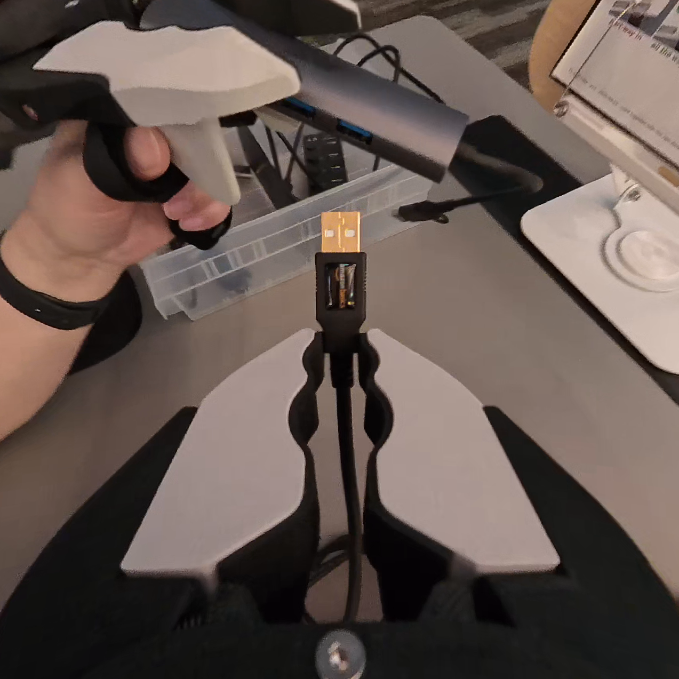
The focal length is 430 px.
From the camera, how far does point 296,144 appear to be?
0.503 m

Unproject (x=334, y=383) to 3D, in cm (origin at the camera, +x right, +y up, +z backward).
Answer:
(-0.2, -1.5, -14.1)

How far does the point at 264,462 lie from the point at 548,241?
45.6cm

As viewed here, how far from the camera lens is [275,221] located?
367mm

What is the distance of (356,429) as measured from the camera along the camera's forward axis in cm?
36.5

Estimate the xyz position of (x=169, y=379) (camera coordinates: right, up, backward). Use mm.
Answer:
(-158, -38, -401)

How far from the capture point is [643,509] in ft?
1.040

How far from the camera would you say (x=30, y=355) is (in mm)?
300

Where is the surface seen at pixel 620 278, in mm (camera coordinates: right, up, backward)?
(277, 60, -423)

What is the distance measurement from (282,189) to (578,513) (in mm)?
430

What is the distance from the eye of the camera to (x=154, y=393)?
395 mm

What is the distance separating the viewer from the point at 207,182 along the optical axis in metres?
0.171

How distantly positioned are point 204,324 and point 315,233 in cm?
14.1

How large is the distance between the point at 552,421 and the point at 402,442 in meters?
0.323

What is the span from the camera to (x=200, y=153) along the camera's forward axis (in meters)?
0.157

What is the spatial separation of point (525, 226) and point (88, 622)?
0.496m

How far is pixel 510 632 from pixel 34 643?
0.198 ft

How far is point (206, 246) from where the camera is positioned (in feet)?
0.831
